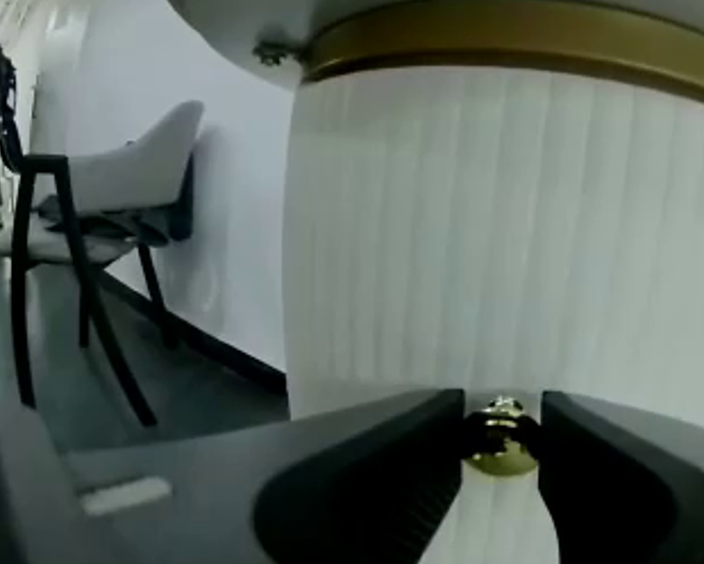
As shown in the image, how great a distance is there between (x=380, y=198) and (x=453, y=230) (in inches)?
1.05

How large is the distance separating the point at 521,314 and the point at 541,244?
0.075ft

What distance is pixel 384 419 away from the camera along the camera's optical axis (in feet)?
0.289

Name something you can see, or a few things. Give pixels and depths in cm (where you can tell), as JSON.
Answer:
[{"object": "white ribbed round cabinet", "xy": [546, 242], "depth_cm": 8.5}, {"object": "dark-legged chair", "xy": [114, 217]}]

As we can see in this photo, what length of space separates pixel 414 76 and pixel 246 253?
0.936 meters

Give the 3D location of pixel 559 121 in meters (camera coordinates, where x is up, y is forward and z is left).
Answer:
(0.044, 0.075, -0.054)

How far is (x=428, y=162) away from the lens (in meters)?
0.098

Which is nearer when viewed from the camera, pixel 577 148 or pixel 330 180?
pixel 577 148

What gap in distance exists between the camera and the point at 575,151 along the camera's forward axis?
0.245ft

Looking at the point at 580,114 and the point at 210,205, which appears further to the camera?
the point at 210,205

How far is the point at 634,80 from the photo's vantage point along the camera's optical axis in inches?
2.42

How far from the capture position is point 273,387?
101.3 centimetres

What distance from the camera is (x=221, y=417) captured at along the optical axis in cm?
93.8

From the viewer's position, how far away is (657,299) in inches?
2.96

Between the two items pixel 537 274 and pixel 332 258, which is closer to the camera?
pixel 537 274

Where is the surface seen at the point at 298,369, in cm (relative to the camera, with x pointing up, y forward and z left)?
(-3.9, 16.4, 2.5)

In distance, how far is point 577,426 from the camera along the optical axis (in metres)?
0.072

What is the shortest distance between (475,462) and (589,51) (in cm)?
13.4
